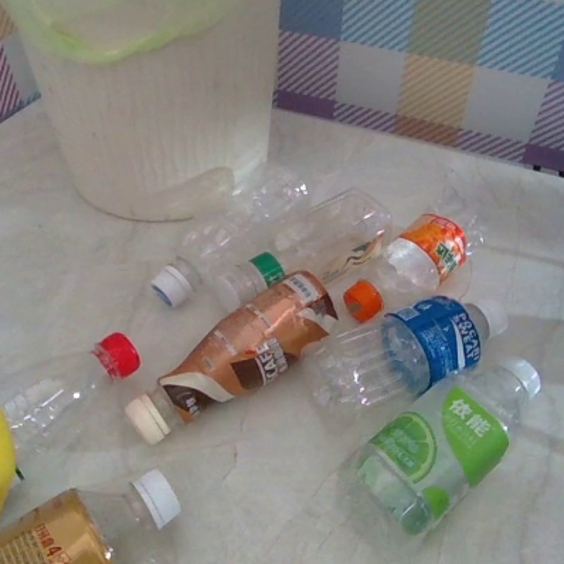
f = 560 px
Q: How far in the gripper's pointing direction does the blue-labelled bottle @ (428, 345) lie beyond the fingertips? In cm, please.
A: Approx. 23.9 cm.
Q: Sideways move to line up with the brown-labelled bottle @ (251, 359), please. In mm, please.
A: It's 24 mm left.
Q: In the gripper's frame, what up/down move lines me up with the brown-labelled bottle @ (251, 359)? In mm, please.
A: In the end effector's frame, the vertical correction needed to align with the brown-labelled bottle @ (251, 359) is 179 mm down.
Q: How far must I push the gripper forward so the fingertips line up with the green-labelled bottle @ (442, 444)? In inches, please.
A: The green-labelled bottle @ (442, 444): 6.7 in.
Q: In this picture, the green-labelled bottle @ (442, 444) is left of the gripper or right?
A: For the green-labelled bottle @ (442, 444), it's right.
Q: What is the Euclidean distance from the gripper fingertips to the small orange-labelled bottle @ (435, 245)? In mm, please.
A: The small orange-labelled bottle @ (435, 245) is 394 mm away.
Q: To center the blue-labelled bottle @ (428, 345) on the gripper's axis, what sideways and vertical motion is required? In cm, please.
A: The sideways and vertical offset from the gripper's axis to the blue-labelled bottle @ (428, 345) is 9.8 cm right and 16.9 cm down.
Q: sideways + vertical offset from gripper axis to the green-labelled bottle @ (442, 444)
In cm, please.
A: To center the green-labelled bottle @ (442, 444) on the tool axis, the gripper moves 9.3 cm right and 18.8 cm down.
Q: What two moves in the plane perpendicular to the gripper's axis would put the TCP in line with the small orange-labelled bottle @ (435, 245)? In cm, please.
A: To line the gripper up with the small orange-labelled bottle @ (435, 245) in its own frame, it should move 12.6 cm right and 14.7 cm down.
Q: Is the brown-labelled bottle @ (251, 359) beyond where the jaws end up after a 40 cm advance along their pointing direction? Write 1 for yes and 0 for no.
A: 0
